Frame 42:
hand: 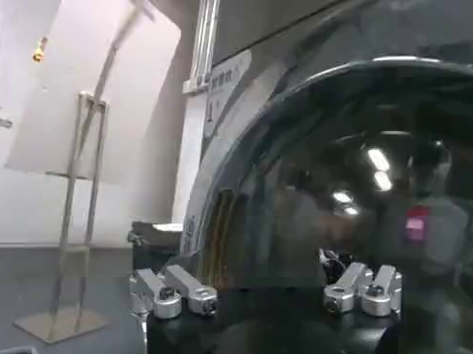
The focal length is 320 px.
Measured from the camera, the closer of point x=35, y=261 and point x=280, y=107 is point x=280, y=107.
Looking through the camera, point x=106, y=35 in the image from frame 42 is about 1.436 m away.
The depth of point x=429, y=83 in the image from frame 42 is 0.267 m.
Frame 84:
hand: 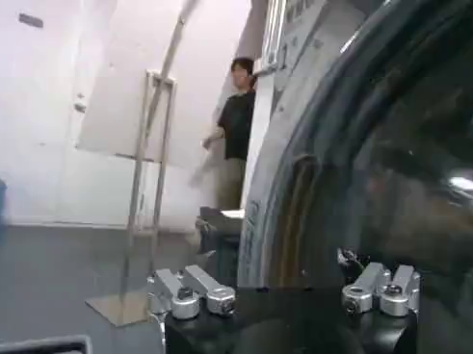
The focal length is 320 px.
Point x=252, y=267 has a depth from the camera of 0.341 m.
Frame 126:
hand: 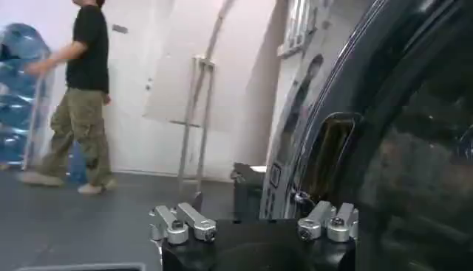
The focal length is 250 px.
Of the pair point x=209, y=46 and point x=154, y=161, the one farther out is point x=154, y=161.
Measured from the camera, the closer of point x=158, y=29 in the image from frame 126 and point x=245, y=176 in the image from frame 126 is point x=245, y=176 in the image from frame 126.
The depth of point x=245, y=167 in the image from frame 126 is 1.642 m.
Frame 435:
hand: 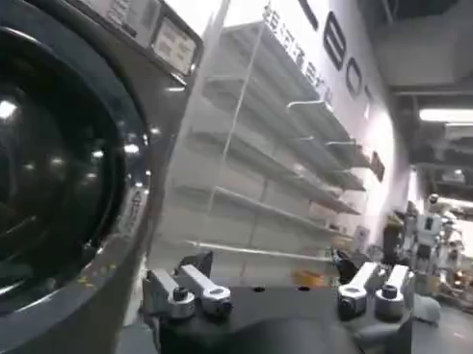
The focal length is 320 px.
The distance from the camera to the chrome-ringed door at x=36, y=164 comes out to 0.623 m.
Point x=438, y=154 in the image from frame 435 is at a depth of 6.622 m.
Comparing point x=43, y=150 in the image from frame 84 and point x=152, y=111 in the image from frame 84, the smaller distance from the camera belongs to point x=152, y=111 in the image from frame 84.
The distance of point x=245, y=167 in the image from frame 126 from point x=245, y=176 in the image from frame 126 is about 0.164 m.
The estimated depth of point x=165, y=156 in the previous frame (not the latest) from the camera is 3.091 m.
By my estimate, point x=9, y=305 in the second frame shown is 1.365 m from the camera.
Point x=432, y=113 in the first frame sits 0.280 m from the camera.
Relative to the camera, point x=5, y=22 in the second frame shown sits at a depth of 2.693 m.
